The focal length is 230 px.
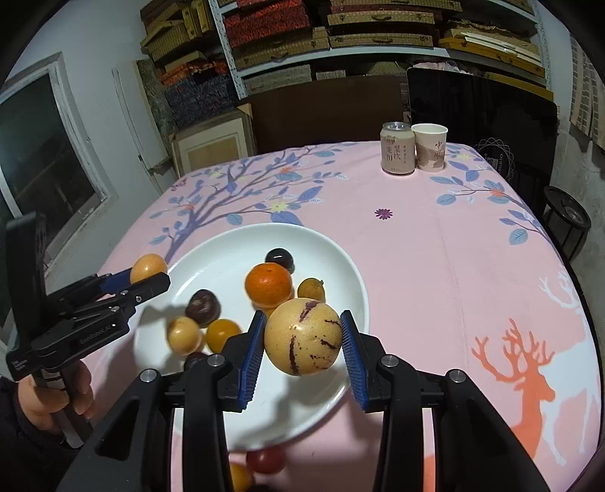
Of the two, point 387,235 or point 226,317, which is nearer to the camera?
point 226,317

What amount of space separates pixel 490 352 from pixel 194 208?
0.55m

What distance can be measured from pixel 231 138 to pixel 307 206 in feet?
3.68

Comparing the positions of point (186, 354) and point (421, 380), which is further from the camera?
point (186, 354)

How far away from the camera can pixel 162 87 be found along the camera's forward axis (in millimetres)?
1101

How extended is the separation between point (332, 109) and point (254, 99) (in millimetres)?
449

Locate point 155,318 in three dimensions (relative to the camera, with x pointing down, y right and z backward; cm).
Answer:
(7.5, -18.2, -23.8)

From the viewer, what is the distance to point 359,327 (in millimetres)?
179

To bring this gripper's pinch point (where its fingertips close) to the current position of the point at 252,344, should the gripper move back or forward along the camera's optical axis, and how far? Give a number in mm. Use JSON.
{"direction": "back", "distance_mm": 37}

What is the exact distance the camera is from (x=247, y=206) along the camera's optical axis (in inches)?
16.16

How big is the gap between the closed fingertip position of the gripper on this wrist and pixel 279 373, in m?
0.09

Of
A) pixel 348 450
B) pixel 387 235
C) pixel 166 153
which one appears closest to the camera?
pixel 348 450

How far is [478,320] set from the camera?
0.18 meters

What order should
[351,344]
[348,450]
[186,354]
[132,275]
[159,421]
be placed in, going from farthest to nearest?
[186,354]
[132,275]
[348,450]
[351,344]
[159,421]

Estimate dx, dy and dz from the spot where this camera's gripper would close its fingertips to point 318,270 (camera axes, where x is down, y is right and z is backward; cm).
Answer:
(-2.3, 1.5, -12.3)

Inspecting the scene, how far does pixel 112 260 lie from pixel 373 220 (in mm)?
539

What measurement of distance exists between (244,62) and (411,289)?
138.9 cm

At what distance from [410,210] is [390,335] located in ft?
0.65

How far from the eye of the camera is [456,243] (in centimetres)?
24.9

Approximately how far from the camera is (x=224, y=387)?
0.07m

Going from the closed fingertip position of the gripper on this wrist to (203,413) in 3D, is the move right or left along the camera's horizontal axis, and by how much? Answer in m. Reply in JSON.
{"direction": "left", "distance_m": 0.030}

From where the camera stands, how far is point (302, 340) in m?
0.10

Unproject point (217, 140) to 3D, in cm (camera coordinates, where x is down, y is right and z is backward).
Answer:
(-71.3, -52.4, -122.3)

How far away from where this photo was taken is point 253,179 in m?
0.49

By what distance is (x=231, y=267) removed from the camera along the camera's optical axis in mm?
290

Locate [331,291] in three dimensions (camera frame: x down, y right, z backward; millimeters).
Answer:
(33, 28, -231)
